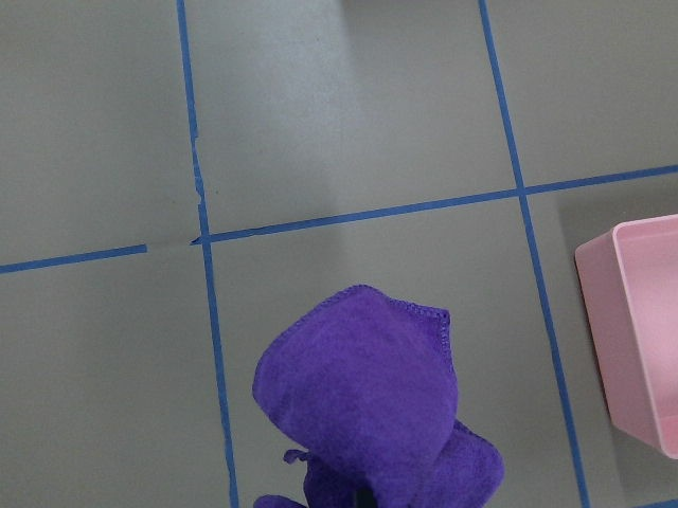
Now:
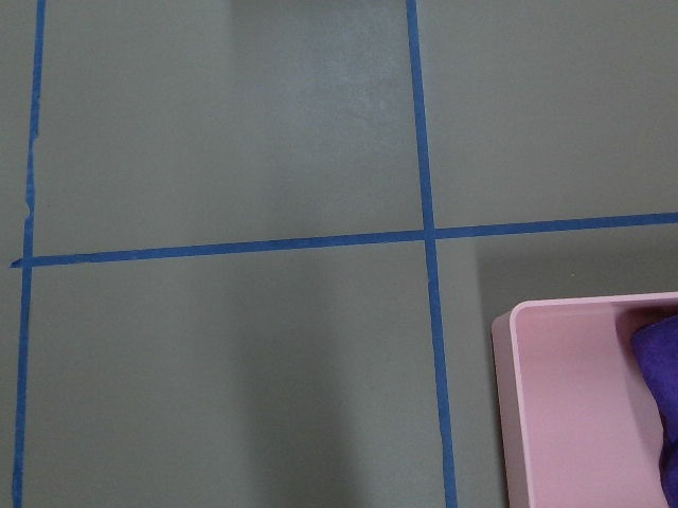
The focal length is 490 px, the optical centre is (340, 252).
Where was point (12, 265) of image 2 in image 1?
[192, 243]
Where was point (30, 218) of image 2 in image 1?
[202, 204]
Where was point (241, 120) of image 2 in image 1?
[366, 115]
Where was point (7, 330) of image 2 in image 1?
[197, 295]
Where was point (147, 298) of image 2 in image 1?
[312, 259]
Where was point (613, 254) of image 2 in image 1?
[650, 196]
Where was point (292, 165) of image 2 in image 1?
[412, 147]
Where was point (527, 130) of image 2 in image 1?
[580, 111]
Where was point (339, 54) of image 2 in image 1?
[436, 60]
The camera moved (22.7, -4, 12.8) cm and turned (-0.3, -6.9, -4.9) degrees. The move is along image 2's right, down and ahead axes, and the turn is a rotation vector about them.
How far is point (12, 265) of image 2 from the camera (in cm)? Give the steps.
In image 1: (192, 243)
Lens distortion: small
With the camera's turn undone = (192, 243) rotated by (0.3, 6.9, 4.9) degrees = (256, 231)
Shift in x = 256 − 12 = 244 px
Pixels from centre = 256 − 340 = -84 px
Depth = (focal length × move right − pixels from centre × move ahead) / shift = (490 × 22.7 − (-84) × 12.8) / 244 = (11123 − (-1075.2)) / 244 = 12198.2 / 244 = 50.0 cm
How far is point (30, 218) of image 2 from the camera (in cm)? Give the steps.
In image 1: (202, 204)
Lens distortion: small
With the camera's turn undone = (202, 204) rotated by (0.3, 6.9, 4.9) degrees = (268, 194)
Shift in x = 268 − 30 = 238 px
Pixels from centre = 268 − 340 = -72 px
Depth = (focal length × move right − pixels from centre × move ahead) / shift = (490 × 22.7 − (-72) × 12.8) / 238 = (11123 − (-921.6)) / 238 = 12044.6 / 238 = 50.6 cm
